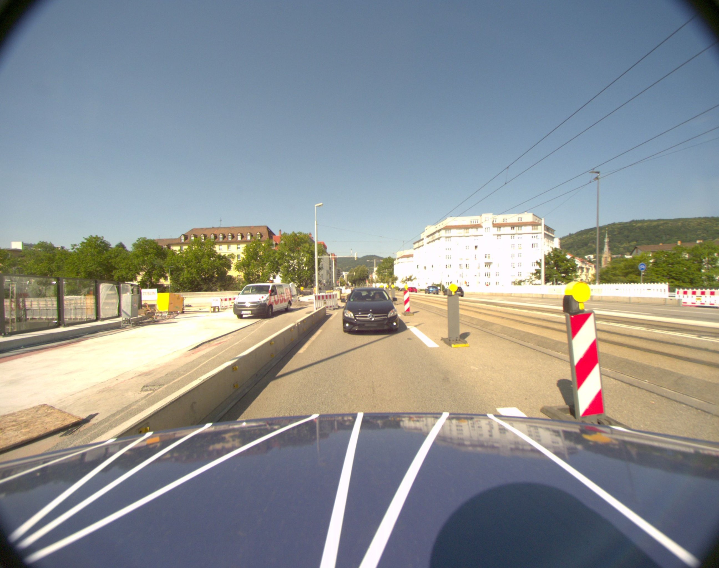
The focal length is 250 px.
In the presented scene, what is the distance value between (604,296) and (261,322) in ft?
85.4

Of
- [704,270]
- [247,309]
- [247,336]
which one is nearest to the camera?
[247,336]

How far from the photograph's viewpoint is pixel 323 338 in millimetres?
8057

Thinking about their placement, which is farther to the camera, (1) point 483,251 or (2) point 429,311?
(1) point 483,251

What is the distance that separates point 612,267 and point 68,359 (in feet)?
259

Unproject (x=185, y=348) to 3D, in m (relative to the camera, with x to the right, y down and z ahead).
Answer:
(-5.27, 1.87, 7.61)

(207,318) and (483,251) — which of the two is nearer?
(207,318)

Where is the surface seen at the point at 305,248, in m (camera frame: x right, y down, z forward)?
(-13.65, -9.32, 61.79)

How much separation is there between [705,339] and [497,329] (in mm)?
4418

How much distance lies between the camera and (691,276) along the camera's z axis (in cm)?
4925

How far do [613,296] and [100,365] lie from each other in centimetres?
2944

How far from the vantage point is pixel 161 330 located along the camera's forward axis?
425 inches

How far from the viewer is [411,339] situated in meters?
7.49

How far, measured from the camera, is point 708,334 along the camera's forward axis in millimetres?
6684

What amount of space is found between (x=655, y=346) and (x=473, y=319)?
15.9ft

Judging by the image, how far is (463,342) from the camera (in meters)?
6.94

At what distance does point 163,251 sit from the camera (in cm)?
7287

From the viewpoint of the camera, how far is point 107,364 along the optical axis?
239 inches

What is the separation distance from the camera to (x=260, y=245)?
68.8 metres

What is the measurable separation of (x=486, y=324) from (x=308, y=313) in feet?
33.7

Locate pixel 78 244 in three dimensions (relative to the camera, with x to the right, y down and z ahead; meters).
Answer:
(-76.82, -11.41, 68.75)

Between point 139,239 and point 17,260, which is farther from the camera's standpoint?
point 17,260

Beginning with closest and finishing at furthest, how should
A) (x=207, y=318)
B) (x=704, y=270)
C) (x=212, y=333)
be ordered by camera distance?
(x=212, y=333)
(x=207, y=318)
(x=704, y=270)
